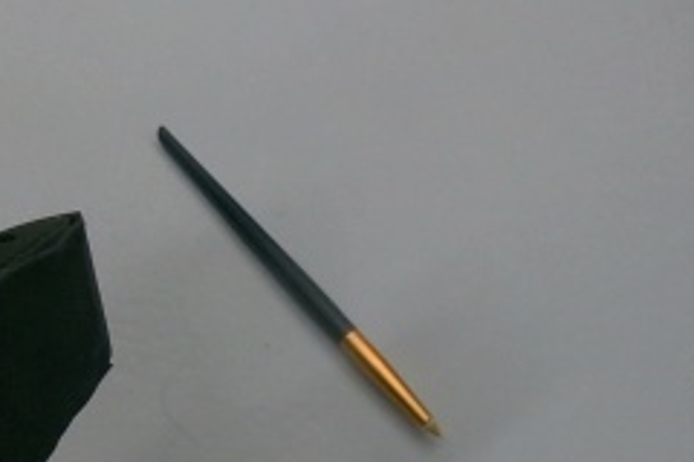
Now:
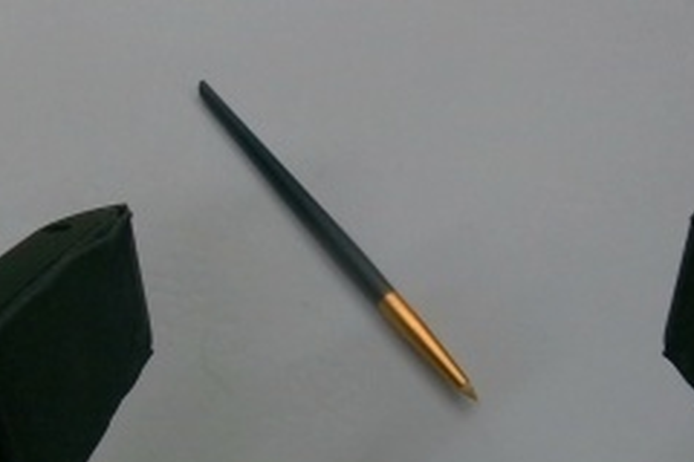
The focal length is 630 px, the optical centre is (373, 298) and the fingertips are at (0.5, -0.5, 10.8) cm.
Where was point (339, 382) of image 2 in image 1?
[303, 425]
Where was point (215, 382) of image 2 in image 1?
[175, 429]
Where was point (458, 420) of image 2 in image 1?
[429, 461]
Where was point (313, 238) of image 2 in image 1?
[274, 280]
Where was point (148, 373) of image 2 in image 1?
[105, 394]
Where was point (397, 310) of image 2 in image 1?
[359, 349]
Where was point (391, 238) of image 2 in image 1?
[353, 277]
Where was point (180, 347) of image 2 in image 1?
[140, 395]
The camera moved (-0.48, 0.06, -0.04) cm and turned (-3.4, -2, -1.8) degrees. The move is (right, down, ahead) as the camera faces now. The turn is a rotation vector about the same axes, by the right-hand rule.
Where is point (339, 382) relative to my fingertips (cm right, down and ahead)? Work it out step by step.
Match in image 1: (303, 425)
Lens distortion: small
With the camera's turn undone = (303, 425) rotated by (3.4, 2, 1.8) degrees = (322, 384)
Shift in x = 322 − 339 = -17 px
Pixels from centre = 322 − 373 = -51 px
Depth = (focal length × move right − pixels from centre × move ahead) / shift = (630 × (-0.48) − (-51) × (-0.04)) / (-17) = (-302.4 − 2.04) / (-17) = -304.44 / (-17) = 17.9 cm
Right of the camera = (x − centre x) × depth / focal length = (339 − 373) × 17.9 / 630 = -1.0 cm
Down from the camera = (y − centre y) × depth / focal length = (382 − 298) × 17.9 / 630 = 2.4 cm
Offset = (right, down, depth) − fingertips = (-1.0, 2.4, 17.9) − (0.5, -0.5, 10.8) = (-1.5, 2.9, 7.1) cm
Would the fingertips close on that exact spot? no
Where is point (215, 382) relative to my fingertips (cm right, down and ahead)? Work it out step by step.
Match in image 1: (175, 429)
Lens distortion: small
With the camera's turn undone = (175, 429) rotated by (3.4, 2, 1.8) degrees = (197, 384)
Shift in x = 197 − 215 = -18 px
Pixels from centre = 197 − 373 = -176 px
Depth = (focal length × move right − pixels from centre × move ahead) / shift = (630 × (-0.48) − (-176) × (-0.04)) / (-18) = (-302.4 − 7.04) / (-18) = -309.44 / (-18) = 17.2 cm
Right of the camera = (x − centre x) × depth / focal length = (215 − 373) × 17.2 / 630 = -4.3 cm
Down from the camera = (y − centre y) × depth / focal length = (382 − 298) × 17.2 / 630 = 2.3 cm
Offset = (right, down, depth) − fingertips = (-4.3, 2.3, 17.2) − (0.5, -0.5, 10.8) = (-4.8, 2.8, 6.4) cm
Would the fingertips close on that exact spot? no
